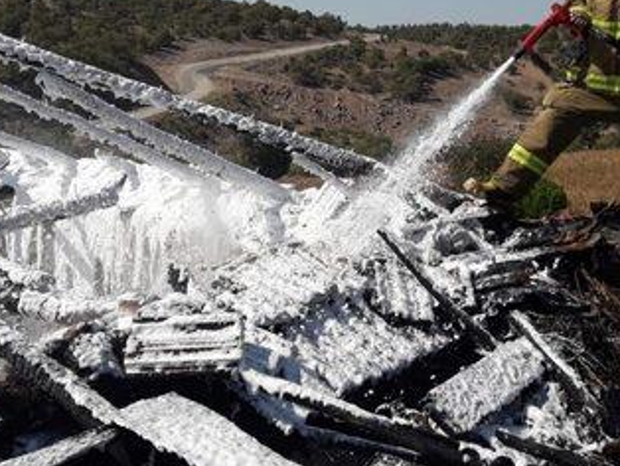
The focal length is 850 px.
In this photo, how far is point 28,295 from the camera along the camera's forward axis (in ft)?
9.96

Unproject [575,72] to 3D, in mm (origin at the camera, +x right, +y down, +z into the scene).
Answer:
(1530, -927, 4818)

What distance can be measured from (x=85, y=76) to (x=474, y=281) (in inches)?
93.4

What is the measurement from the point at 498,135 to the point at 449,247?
22825 mm

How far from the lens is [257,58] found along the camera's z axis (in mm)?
37311

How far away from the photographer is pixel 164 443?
2204 mm

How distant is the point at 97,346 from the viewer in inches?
102

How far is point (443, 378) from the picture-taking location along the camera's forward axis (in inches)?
126

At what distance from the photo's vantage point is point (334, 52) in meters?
38.3

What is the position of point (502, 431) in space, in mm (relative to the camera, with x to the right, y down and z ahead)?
(598, 612, 2689)

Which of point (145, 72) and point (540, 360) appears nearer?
point (540, 360)

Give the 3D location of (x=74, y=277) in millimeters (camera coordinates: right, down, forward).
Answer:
(-1275, 235, 4642)

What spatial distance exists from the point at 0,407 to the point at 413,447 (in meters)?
1.16

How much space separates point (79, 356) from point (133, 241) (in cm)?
208

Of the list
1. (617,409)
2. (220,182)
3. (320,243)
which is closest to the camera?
(617,409)

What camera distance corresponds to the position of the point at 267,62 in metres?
35.8

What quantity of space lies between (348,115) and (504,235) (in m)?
26.4

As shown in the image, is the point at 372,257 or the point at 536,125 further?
the point at 536,125

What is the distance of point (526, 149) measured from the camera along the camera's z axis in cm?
480

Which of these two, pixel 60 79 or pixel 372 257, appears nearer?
pixel 372 257

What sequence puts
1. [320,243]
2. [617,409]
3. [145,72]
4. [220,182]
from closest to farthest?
[617,409] < [320,243] < [220,182] < [145,72]

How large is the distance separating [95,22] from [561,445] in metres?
36.8

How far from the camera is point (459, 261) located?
3.71 metres
